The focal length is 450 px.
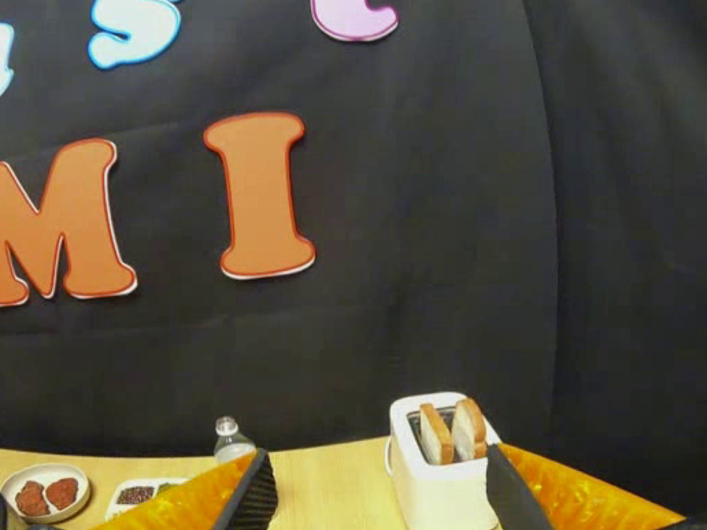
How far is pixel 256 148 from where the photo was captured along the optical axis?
706 mm

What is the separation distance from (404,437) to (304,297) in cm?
35.4

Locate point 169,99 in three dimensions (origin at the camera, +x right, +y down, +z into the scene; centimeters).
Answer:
(-32.3, -32.5, 66.3)

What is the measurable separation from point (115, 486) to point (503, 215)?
94.5cm

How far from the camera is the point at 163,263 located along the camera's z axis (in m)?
0.72

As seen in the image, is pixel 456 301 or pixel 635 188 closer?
pixel 635 188

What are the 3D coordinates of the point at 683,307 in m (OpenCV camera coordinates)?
(0.524, 0.078, 0.551)

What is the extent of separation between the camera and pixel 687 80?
47.5 centimetres

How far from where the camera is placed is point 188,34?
64.4cm

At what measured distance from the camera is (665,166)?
0.55 metres

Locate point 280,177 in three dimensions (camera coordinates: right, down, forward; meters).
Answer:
(-0.125, -0.168, 0.722)

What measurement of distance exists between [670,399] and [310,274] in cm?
68.6

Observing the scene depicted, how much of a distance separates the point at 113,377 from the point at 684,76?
3.869 ft

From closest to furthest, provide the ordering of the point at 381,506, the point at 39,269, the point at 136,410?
1. the point at 381,506
2. the point at 39,269
3. the point at 136,410

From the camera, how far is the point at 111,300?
0.71 metres

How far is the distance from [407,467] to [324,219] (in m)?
0.47

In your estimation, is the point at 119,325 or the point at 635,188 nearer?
the point at 635,188

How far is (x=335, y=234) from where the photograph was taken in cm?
75.6

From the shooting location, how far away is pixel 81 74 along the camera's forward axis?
0.62 m

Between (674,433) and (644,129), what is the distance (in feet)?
1.95

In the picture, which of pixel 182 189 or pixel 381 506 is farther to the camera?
pixel 182 189

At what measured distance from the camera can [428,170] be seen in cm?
75.2

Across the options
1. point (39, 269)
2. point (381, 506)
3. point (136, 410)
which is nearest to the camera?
point (381, 506)
